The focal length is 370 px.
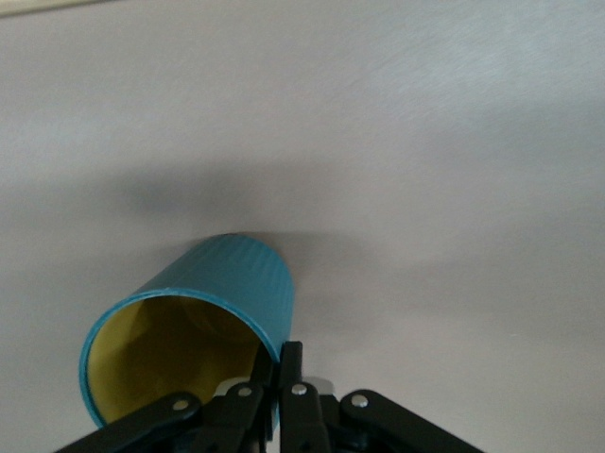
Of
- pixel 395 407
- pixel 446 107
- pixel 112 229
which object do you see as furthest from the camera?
pixel 112 229

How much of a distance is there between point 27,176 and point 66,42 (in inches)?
3.18

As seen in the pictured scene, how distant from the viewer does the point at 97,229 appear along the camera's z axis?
222mm

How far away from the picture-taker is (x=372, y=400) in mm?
108

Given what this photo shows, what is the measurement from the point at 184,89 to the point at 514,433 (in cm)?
29.9

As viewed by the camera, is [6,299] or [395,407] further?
[6,299]

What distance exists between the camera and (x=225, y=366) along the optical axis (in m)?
0.208

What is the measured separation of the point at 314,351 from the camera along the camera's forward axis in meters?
0.235

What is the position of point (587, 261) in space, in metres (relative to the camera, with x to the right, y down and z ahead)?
(0.162, 0.019, 0.207)

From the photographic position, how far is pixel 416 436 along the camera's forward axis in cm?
9.3

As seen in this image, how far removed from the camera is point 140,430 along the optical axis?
0.098m

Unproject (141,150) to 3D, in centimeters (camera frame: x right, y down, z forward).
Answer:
(-9.3, -4.4, 20.7)

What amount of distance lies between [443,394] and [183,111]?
237 millimetres

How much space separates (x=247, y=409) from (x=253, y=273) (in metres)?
0.073

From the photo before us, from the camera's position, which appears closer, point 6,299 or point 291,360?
point 291,360

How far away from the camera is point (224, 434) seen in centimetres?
8.9

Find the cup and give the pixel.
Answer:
[203, 306]

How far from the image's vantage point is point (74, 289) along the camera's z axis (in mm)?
233
